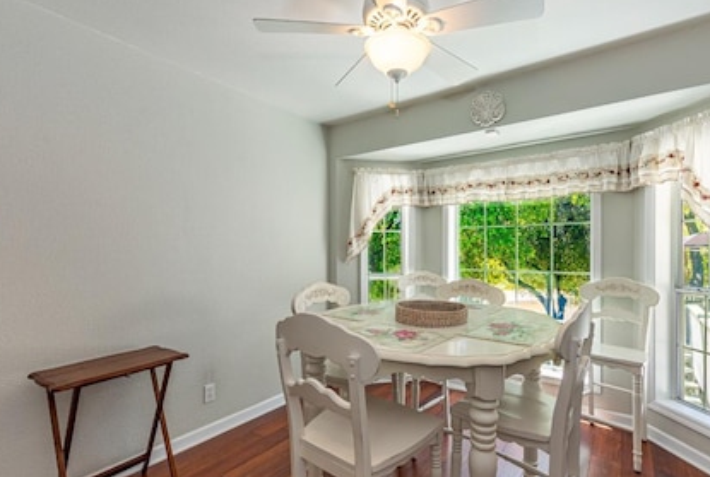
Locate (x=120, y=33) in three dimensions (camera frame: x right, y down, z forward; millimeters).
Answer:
(-1202, -1065, 2158)

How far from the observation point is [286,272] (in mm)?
3210

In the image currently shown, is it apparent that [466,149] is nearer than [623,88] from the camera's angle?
No

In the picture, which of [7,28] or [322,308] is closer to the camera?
[7,28]

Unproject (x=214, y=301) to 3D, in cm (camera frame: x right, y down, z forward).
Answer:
(-93, 43, 269)

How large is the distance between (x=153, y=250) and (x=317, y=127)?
5.86 ft

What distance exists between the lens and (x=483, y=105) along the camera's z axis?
2.59 metres

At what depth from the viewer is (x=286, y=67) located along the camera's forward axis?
2.46 metres

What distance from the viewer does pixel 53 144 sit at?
2008 mm

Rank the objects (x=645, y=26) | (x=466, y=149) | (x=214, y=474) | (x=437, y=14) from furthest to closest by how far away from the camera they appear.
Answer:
(x=466, y=149) > (x=214, y=474) > (x=645, y=26) > (x=437, y=14)

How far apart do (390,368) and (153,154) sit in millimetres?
1873

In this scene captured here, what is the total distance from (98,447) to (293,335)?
1578 mm

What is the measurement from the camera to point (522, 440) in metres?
1.40

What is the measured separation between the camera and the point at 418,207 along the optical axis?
372 centimetres

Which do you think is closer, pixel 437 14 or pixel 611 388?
pixel 437 14

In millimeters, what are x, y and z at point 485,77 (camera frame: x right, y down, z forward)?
(881, -1065, 2536)

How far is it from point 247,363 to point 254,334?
0.69 ft

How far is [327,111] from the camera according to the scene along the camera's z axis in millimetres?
3221

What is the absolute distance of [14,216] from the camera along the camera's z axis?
1881 mm

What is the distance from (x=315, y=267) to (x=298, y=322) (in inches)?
85.8

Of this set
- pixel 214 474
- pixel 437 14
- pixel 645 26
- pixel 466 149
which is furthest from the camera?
pixel 466 149

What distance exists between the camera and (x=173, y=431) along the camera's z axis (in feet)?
7.98

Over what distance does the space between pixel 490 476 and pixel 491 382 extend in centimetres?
32
